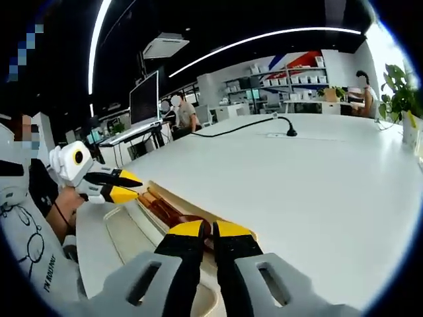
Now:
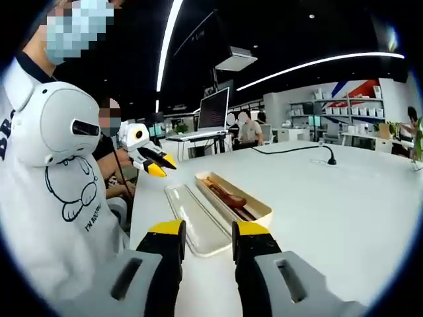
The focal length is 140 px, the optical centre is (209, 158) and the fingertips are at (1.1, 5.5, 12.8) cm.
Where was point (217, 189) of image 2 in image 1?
[162, 207]
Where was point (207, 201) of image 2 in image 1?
[150, 225]
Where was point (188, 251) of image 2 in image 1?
out of view
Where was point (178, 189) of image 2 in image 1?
[116, 215]
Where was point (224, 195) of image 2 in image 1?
[174, 216]
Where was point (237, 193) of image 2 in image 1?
[185, 205]
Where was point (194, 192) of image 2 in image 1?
[134, 216]
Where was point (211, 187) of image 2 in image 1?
[153, 205]
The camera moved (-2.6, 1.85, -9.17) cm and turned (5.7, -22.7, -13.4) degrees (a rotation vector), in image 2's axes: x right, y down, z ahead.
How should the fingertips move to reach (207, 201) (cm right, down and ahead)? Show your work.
Match in image 1: (150, 225)
Lens distortion: too large to triangulate
Depth ≈ 26.6 cm
Right of the camera ≈ -0.5 cm
Down from the camera ≈ 8.6 cm
Offset = (right, down, depth) − fingertips = (-0.5, 8.6, 26.6) − (1.1, 5.5, 12.8) = (-1.6, 3.1, 13.8) cm
Would closing now pinch that exact spot? no
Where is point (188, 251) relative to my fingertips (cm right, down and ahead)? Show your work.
Match in image 1: out of view, so can't triangulate
Depth ≈ 14.1 cm
Right of the camera ≈ -2.6 cm
Down from the camera ≈ 11.5 cm
Offset = (right, down, depth) − fingertips = (-2.6, 11.5, 14.1) − (1.1, 5.5, 12.8) = (-3.7, 6.0, 1.3) cm
Would closing now pinch that exact spot? no
